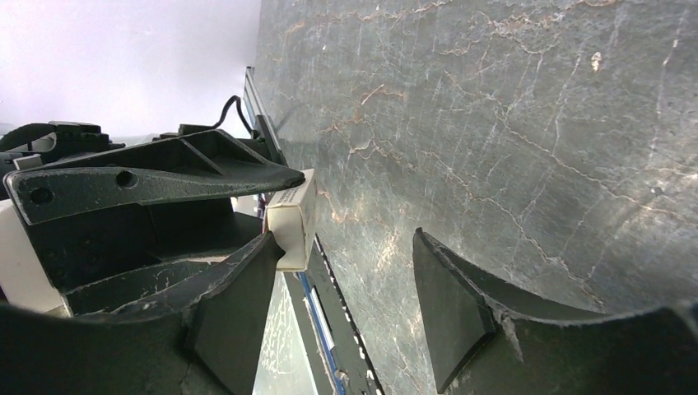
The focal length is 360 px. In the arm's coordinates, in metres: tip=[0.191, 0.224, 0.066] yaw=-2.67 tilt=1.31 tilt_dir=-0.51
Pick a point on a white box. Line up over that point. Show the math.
White box: at (289, 216)
Going straight down, the gripper lands at: (455, 234)
Offset right in the picture ≈ -0.005 m
Offset up in the picture ≈ 0.009 m
Picture right, in the arm's axes = (cos(yaw), sin(yaw)) = (cos(-2.67), sin(-2.67)) = (-0.891, -0.454)
Picture up, in the arm's axes = (-sin(yaw), cos(yaw)) = (0.454, -0.891)
Move = offset right × picture right + offset up × picture up = -0.005 × (-0.891, -0.454) + 0.009 × (0.454, -0.891) = (0.009, -0.006) m
Goal = tip + move = (0.191, 0.224) + (0.009, -0.006) = (0.200, 0.218) m
Distance to move = √(0.009² + (-0.006)²) = 0.011 m
Already lined up (within 0.02 m)? 0.011 < 0.02, so yes
